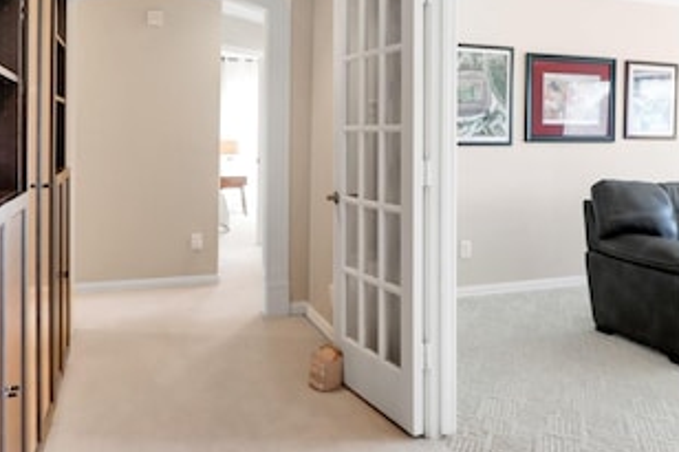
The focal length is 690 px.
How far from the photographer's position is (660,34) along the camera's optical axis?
5.64 meters

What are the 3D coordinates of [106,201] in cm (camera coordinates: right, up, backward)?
(-177, 20, -570)

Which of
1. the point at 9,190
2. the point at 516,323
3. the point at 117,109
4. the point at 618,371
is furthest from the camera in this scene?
the point at 117,109

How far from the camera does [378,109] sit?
308 cm

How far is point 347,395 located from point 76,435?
114 cm

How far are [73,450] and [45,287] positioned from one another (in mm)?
645

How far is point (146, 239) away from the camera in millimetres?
5819

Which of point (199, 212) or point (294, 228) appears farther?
point (199, 212)

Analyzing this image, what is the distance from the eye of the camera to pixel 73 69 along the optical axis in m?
5.55

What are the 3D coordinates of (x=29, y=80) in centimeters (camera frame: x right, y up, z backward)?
(-102, 49, -247)

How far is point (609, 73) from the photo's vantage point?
5504 millimetres

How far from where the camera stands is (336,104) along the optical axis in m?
3.47

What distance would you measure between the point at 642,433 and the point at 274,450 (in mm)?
1525

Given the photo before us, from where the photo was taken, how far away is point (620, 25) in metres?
5.52

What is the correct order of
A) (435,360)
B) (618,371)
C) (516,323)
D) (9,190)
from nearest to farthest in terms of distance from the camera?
(9,190), (435,360), (618,371), (516,323)

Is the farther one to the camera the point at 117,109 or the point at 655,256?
the point at 117,109

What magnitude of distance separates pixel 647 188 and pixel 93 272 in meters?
4.18

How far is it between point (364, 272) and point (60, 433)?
1.41m

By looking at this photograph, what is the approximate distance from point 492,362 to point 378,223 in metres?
1.20

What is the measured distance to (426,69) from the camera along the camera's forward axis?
2717mm

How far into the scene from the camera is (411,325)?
284cm

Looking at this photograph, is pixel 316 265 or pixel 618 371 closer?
pixel 618 371

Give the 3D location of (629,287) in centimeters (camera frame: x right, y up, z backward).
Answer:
(171, -37, -388)
